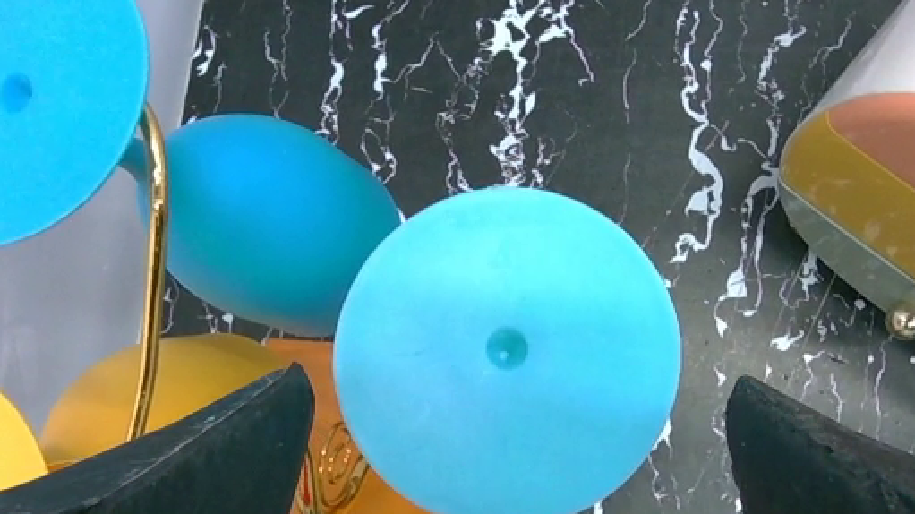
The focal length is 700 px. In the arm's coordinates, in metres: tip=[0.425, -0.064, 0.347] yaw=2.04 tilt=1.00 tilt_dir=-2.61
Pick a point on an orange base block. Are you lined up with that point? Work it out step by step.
Orange base block: pixel (380, 507)
Going straight down, the gripper lands at: (516, 387)
Error right in the picture ~ -0.126 m
Error up in the picture ~ -0.078 m
Picture right, in the arm's axes = (cos(yaw), sin(yaw)) = (cos(2.04), sin(2.04)) = (-0.452, 0.892)
Picture up, in the arm's axes = (-sin(yaw), cos(yaw)) = (-0.892, -0.452)
Move = error right * picture right + error up * picture up = -0.126 * (-0.452, 0.892) + (-0.078) * (-0.892, -0.452) = (0.127, -0.077) m
Goal = tip + move = (0.425, -0.064) + (0.127, -0.077) = (0.552, -0.141) m
Distance to move = sqrt(0.127**2 + (-0.077)**2) = 0.149 m
Lined up (within 0.02 m)? 0.149 >= 0.02, so no
